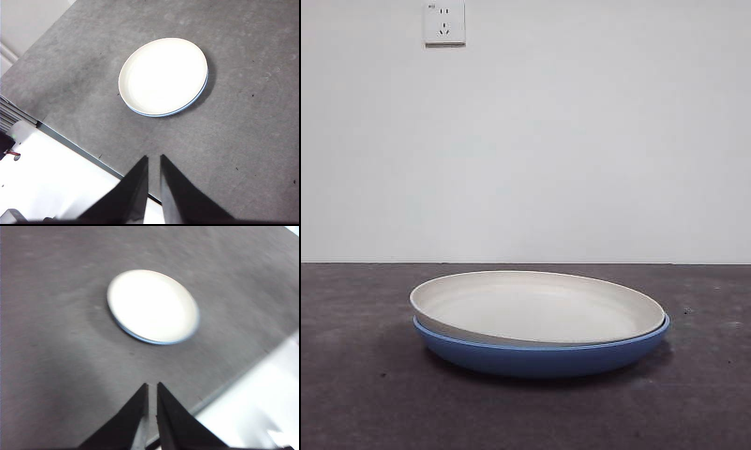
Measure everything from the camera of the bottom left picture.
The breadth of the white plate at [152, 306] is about 214 millimeters.
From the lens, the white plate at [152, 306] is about 496 millimeters away.
